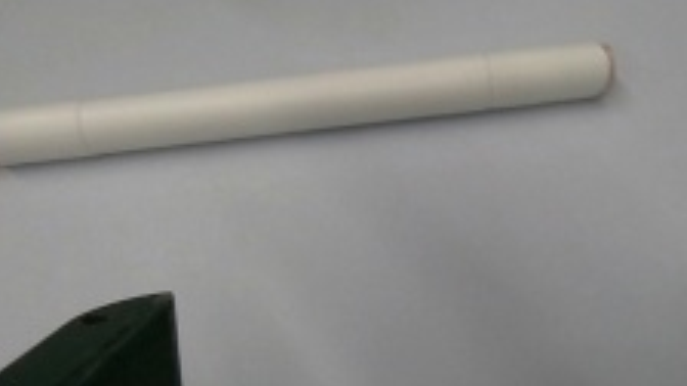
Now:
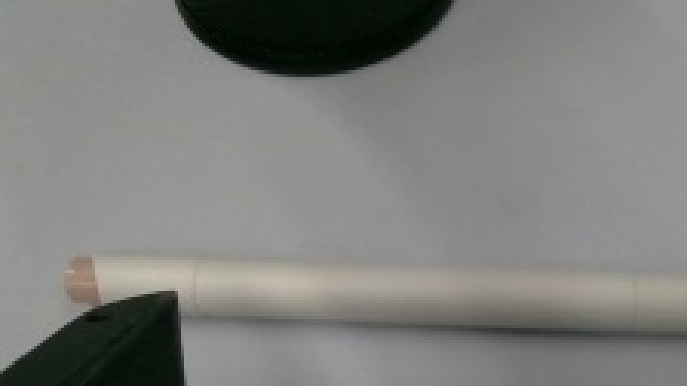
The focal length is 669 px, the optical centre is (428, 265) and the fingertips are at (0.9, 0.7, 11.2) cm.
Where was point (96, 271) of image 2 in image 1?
out of view
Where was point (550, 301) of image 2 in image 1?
[408, 88]
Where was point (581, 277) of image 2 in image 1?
[434, 64]
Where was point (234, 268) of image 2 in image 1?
[114, 103]
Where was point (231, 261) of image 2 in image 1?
[110, 98]
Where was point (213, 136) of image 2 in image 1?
[88, 15]
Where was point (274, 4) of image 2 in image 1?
out of view
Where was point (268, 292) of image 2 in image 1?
[147, 123]
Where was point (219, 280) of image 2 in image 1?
[102, 115]
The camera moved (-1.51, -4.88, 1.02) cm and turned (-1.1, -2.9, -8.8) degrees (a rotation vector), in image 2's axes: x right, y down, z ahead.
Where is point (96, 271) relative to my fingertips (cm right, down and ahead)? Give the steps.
In image 1: out of view, so can't triangulate
Depth by eye ≈ 14.3 cm
Right of the camera = (x - centre x) · depth / focal length = (96 - 428) · 14.3 / 669 = -7.1 cm
Down from the camera = (y - centre y) · depth / focal length = (271 - 265) · 14.3 / 669 = 0.1 cm
From the fingertips = (right, down, depth) - fingertips = (-7.1, 0.1, 14.3) - (0.9, 0.7, 11.2) = (-8.0, -0.6, 3.1) cm
Between the fingers? no
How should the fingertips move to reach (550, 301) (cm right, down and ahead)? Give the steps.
In image 1: (408, 88)
Lens distortion: small
With the camera's turn undone = (408, 88) rotated by (1.1, 2.9, 8.8) degrees = (470, 76)
Shift in y = 76 - 301 = -225 px
Pixels from centre = 76 - 265 = -189 px
Depth = (focal length · move down - pixels from centre · move ahead) / shift = (669 · (-4.88) - (-189) · 1.02) / (-225) = (-3264.72 - (-192.78)) / (-225) = -3071.94 / (-225) = 13.7 cm
Right of the camera = (x - centre x) · depth / focal length = (550 - 428) · 13.7 / 669 = 2.5 cm
Down from the camera = (y - centre y) · depth / focal length = (301 - 265) · 13.7 / 669 = 0.7 cm
From the fingertips = (right, down, depth) - fingertips = (2.5, 0.7, 13.7) - (0.9, 0.7, 11.2) = (1.6, 0.0, 2.5) cm
Between the fingers? no
